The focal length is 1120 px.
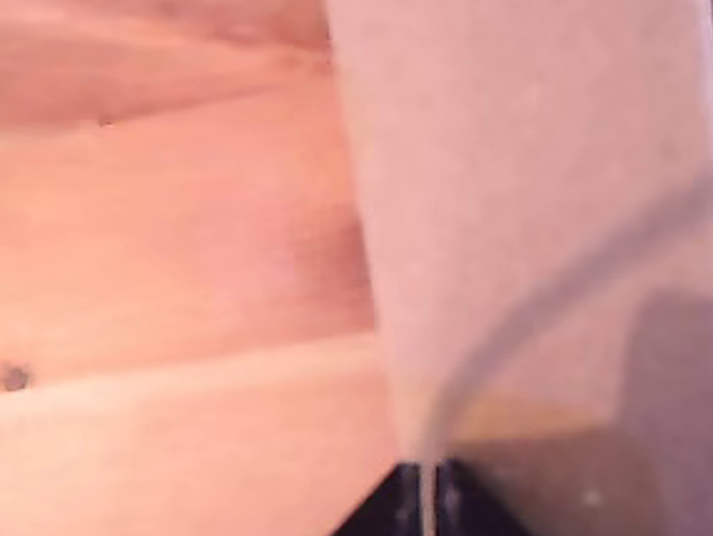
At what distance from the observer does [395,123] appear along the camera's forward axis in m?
0.121

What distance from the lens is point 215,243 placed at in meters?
0.207

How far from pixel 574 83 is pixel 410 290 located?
0.095ft

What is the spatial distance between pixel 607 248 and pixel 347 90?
0.034m

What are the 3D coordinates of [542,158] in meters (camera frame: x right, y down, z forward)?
(0.018, -0.011, 0.111)

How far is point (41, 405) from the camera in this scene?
22.1 centimetres

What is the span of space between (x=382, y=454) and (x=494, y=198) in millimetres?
95

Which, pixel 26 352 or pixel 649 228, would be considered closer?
pixel 649 228

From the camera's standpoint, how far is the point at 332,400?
0.665 feet

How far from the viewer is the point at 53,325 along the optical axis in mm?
219

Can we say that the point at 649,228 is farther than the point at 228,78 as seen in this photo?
No

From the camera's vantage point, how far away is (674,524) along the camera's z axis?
10.8 cm

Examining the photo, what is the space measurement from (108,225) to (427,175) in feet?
0.359

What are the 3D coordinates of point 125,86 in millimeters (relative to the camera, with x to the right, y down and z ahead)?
(-43, -34, 211)

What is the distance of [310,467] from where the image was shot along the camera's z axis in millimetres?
205

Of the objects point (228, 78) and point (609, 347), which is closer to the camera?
point (609, 347)

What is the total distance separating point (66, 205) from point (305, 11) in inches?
2.35

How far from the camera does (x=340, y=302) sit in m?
0.201

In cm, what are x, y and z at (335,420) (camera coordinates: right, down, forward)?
(-0.4, 2.7, 20.3)

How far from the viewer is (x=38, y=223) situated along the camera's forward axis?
21.9cm

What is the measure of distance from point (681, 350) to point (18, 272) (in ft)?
0.490
